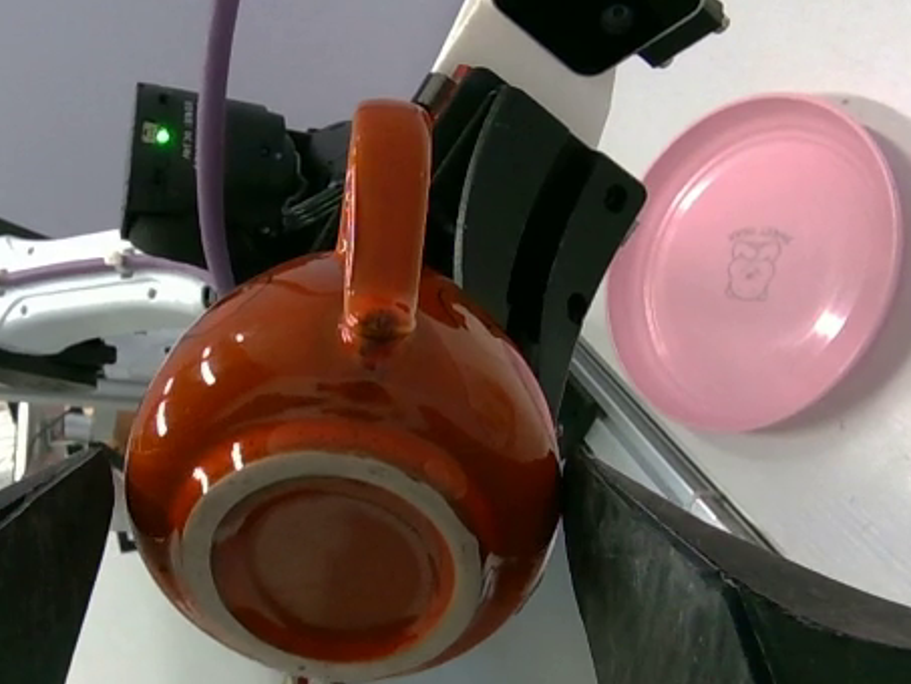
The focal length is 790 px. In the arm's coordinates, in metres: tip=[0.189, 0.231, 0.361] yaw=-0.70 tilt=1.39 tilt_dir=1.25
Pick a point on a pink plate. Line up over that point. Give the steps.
Pink plate: pixel (755, 274)
Going straight down, the gripper lands at: (332, 464)
Gap right in the picture ≈ -0.160 m (measured in the arm's xy plane; from this camera angle, the point appears right of the landing spot)
Gap up in the picture ≈ 0.161 m
Picture right, in the arm's axes = (cos(yaw), sin(yaw)) = (cos(-0.70), sin(-0.70)) = (0.765, -0.644)
Picture up, in the arm's axes = (-sin(yaw), cos(yaw)) = (0.644, 0.765)
Move = gap right · picture right + gap up · picture up = -0.160 · (0.765, -0.644) + 0.161 · (0.644, 0.765) = (-0.019, 0.226) m
New position = tip + move = (0.189, 0.231) + (-0.019, 0.226) = (0.170, 0.457) m
Length of the move = √((-0.019)² + 0.226²) = 0.227 m
Already lined up (within 0.02 m)? 0.227 ≥ 0.02, so no
